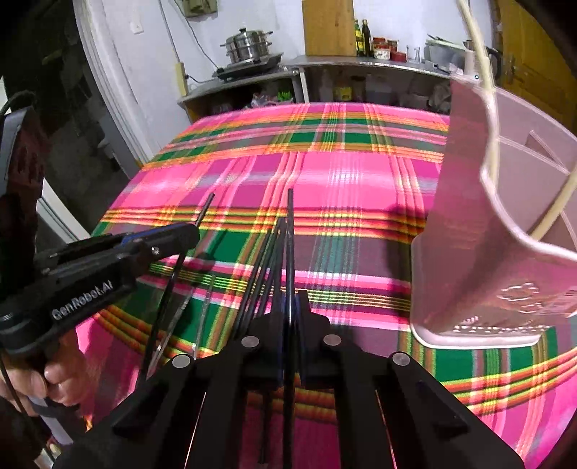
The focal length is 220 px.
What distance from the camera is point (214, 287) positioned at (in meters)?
0.179

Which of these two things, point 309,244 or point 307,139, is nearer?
point 309,244

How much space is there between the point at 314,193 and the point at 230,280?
0.119 m

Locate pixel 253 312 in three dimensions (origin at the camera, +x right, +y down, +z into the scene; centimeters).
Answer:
(-2.5, 5.2, 15.9)

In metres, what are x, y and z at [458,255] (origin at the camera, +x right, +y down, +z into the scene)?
(0.082, 0.006, 0.083)

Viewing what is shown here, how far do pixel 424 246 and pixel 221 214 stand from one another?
198 millimetres

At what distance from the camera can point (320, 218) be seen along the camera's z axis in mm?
202

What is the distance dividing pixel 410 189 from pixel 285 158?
161mm

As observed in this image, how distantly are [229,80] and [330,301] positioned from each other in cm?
128.5

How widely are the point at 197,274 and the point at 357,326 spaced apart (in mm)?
143

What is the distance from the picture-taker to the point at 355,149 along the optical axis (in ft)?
0.865

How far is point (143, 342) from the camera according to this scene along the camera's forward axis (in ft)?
0.511

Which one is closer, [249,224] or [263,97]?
[249,224]

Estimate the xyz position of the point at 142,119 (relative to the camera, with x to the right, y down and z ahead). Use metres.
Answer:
(-0.778, -0.662, 0.873)

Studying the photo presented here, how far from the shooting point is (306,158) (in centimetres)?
26.6

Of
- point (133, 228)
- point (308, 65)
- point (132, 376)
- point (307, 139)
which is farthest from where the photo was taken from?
point (308, 65)

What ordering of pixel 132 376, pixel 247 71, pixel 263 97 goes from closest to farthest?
pixel 132 376, pixel 247 71, pixel 263 97

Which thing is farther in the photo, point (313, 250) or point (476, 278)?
point (313, 250)

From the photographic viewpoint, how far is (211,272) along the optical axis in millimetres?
189

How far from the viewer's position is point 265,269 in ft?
0.593

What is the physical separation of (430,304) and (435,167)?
7.71 inches

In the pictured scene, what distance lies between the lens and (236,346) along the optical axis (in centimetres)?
7.6

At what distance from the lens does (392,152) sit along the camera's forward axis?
9.87 inches
